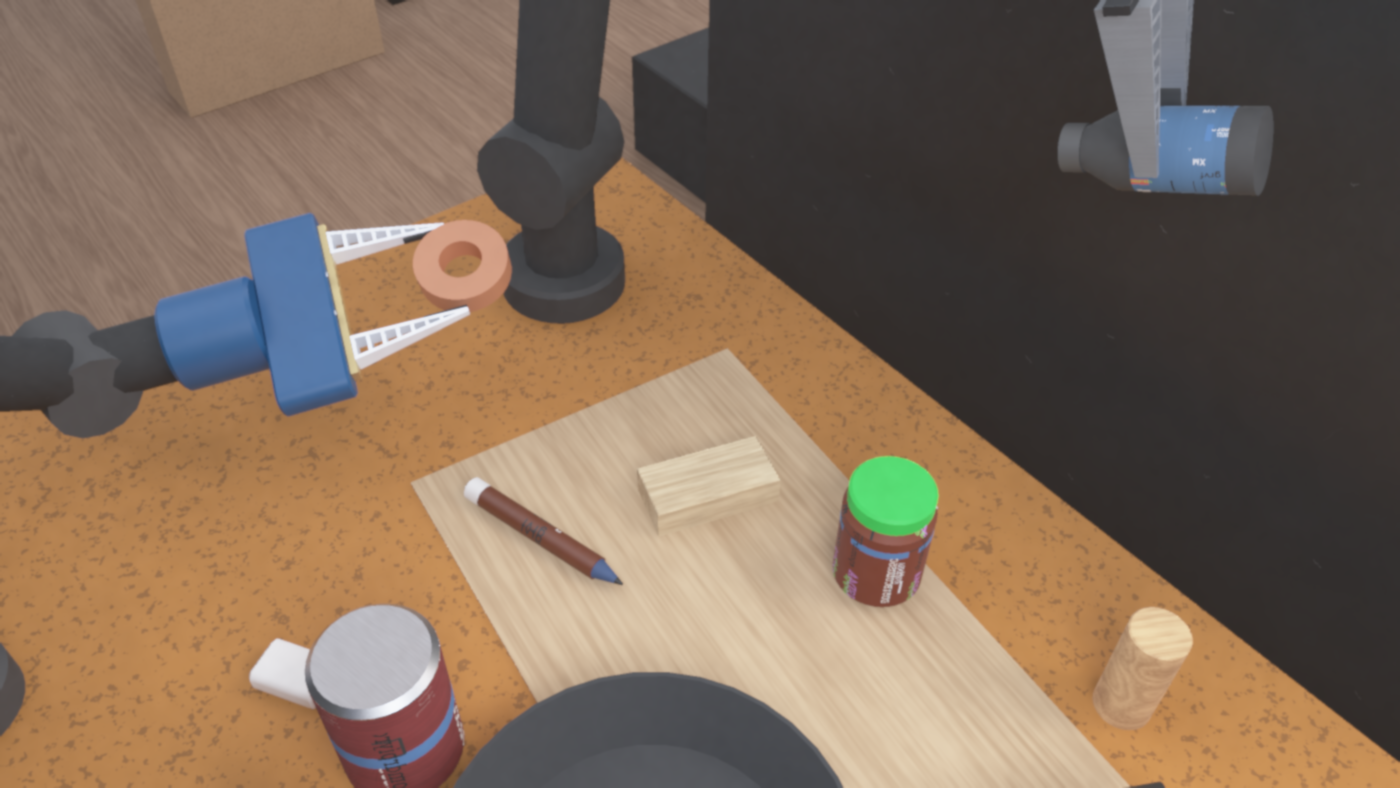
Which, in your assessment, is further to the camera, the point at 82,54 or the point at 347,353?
the point at 82,54

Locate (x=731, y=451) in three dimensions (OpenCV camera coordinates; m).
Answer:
(0.023, 0.043, 0.855)

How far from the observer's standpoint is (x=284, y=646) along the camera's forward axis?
29.41 inches

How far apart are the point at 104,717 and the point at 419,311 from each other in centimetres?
41.2

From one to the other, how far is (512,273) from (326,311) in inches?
7.88

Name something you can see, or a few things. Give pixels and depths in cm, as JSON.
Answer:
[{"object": "cylinder", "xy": [1142, 667], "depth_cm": 68.3}]

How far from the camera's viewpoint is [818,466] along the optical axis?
880 millimetres

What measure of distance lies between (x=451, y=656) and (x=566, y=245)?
36.0cm

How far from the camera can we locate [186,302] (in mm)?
803

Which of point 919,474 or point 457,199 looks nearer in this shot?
point 919,474

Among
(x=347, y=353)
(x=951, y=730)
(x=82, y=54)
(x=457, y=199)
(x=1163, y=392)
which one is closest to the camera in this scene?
(x=951, y=730)

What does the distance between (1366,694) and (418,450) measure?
2.513 ft

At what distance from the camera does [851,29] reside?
1.03 m

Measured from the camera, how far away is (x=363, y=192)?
230.9 centimetres

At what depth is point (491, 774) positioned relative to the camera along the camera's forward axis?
0.67 metres

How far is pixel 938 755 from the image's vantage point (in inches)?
28.16

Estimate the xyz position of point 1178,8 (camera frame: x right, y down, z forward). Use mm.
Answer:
(271, -219, 651)

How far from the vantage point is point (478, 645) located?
30.30 inches
